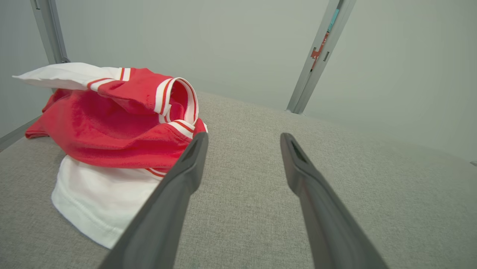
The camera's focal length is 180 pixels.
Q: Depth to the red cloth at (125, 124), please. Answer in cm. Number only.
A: 21.8
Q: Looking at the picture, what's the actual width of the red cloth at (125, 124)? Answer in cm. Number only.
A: 9.3
